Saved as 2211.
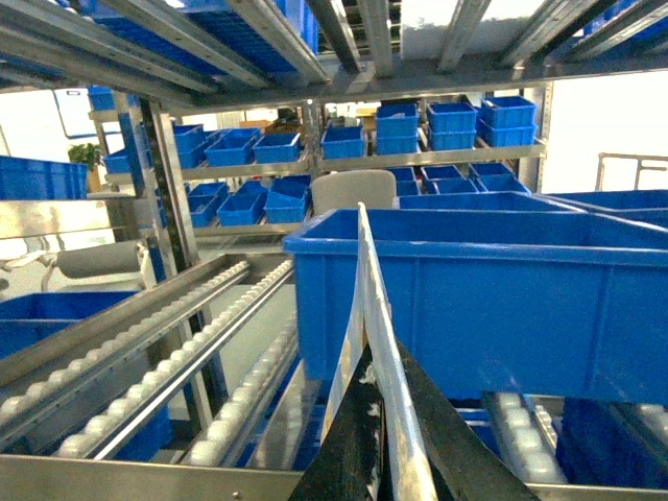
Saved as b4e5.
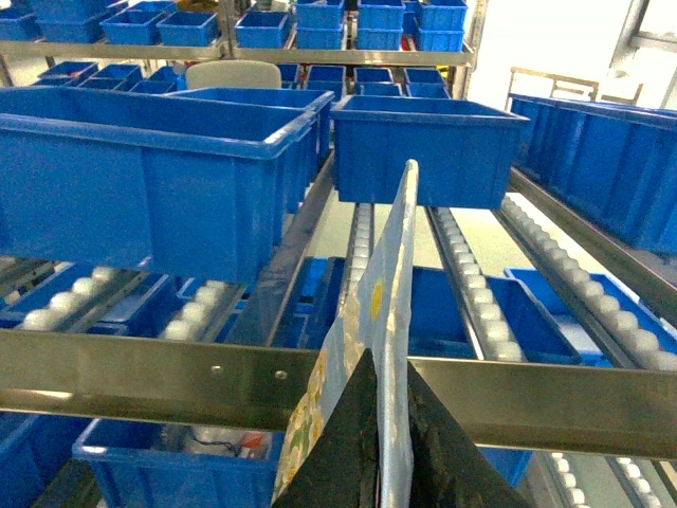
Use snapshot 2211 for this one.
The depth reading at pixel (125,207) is 1067 mm.
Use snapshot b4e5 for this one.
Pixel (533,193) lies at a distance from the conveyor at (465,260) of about 414 mm.
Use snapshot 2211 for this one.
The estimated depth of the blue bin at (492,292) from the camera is 450 mm.
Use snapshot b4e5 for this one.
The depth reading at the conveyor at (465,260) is 593 mm.
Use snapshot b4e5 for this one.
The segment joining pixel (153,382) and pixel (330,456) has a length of 379 mm.
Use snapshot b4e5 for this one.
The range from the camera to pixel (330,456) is 66 mm.
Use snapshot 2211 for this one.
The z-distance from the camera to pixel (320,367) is 510 mm.
